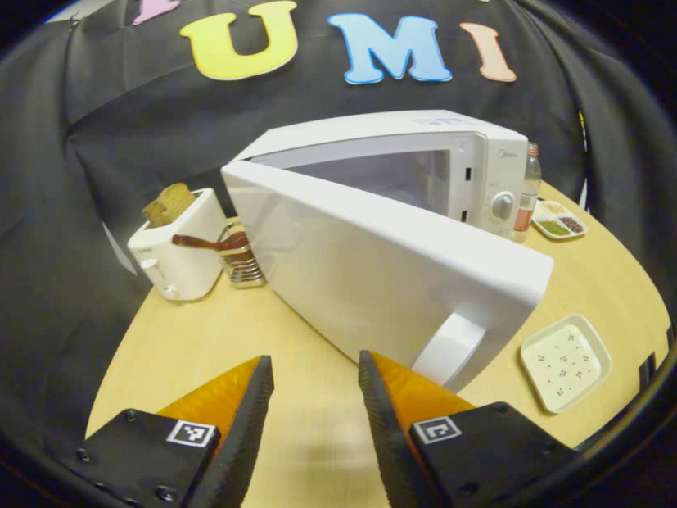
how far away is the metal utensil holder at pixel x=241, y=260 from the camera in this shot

I'd say 437 mm.

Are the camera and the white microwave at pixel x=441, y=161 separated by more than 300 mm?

yes

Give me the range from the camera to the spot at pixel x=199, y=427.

Approximately 61 mm.

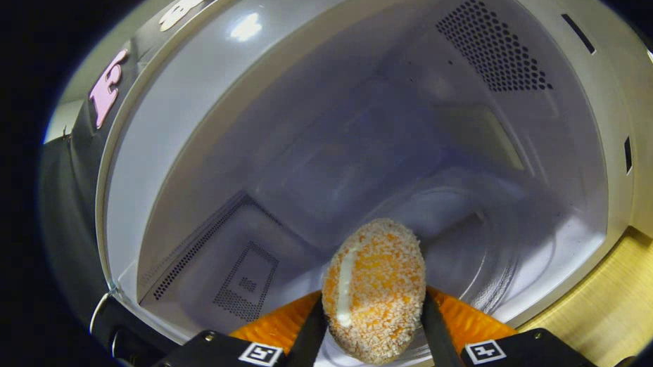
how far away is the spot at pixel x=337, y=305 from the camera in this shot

I'd say 101 mm.

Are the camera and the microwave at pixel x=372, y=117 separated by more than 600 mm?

no

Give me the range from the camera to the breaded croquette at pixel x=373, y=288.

Approximately 101 mm.

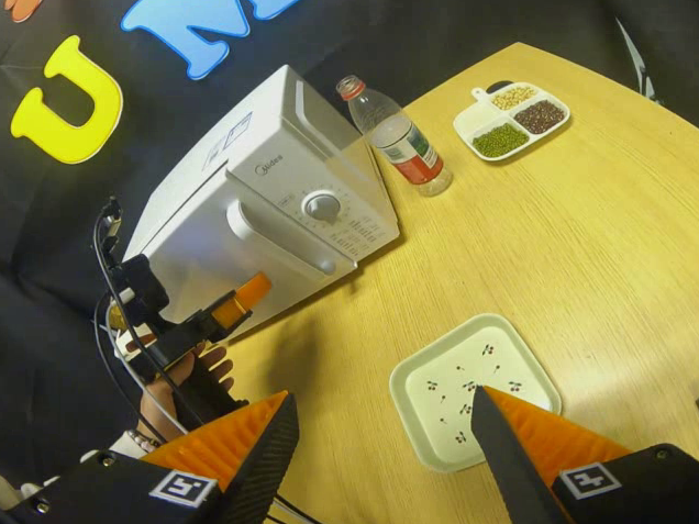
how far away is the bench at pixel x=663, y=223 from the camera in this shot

I'd say 246 mm.

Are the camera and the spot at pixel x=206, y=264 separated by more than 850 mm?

no

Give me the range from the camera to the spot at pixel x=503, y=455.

Approximately 100 mm.

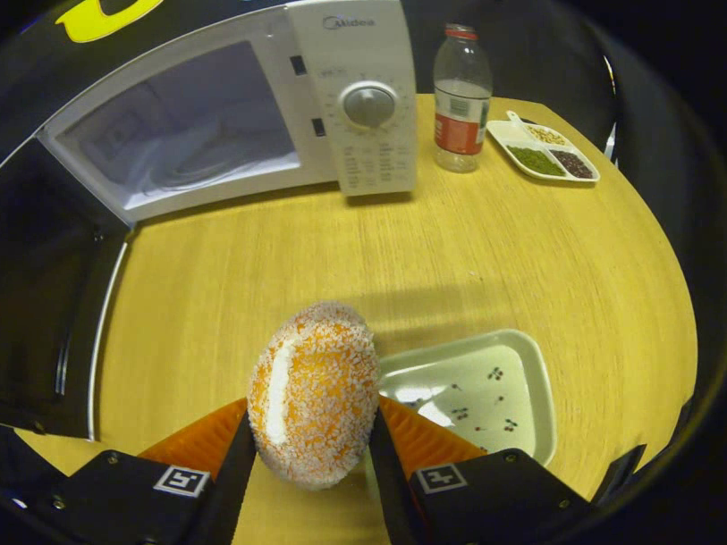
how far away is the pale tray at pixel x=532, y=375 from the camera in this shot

I'd say 193 mm.

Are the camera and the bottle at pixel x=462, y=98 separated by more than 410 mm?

no

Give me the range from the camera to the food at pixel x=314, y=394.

Approximately 102 mm.

